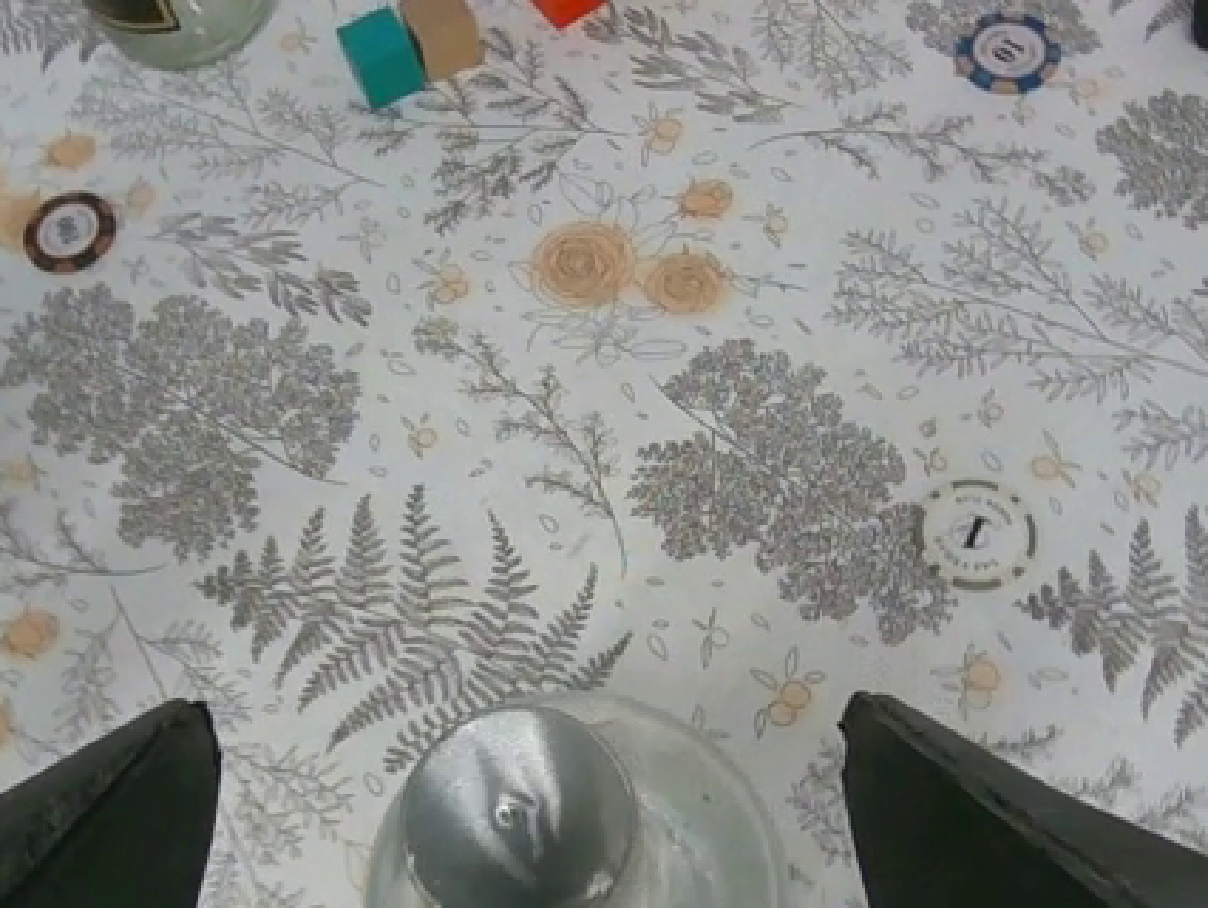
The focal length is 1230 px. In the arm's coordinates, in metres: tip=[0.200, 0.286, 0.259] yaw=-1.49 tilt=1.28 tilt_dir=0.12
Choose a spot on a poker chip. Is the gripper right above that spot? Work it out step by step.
Poker chip: pixel (75, 228)
Spot straight below the gripper: (547, 767)
Offset right in the image: about -0.225 m
Offset up in the image: about 0.289 m
Image right, in the arm's axes = (cos(yaw), sin(yaw)) = (cos(-1.49), sin(-1.49)) = (0.081, -0.997)
Image up, in the arm's axes = (-sin(yaw), cos(yaw)) = (0.997, 0.081)
Move = offset right * image right + offset up * image up = -0.225 * (0.081, -0.997) + 0.289 * (0.997, 0.081) = (0.270, 0.248) m
Target = tip + move = (0.200, 0.286) + (0.270, 0.248) = (0.470, 0.534) m
Distance to move = sqrt(0.270^2 + 0.248^2) = 0.367 m
Lined up (within 0.02 m)? 0.367 >= 0.02, so no
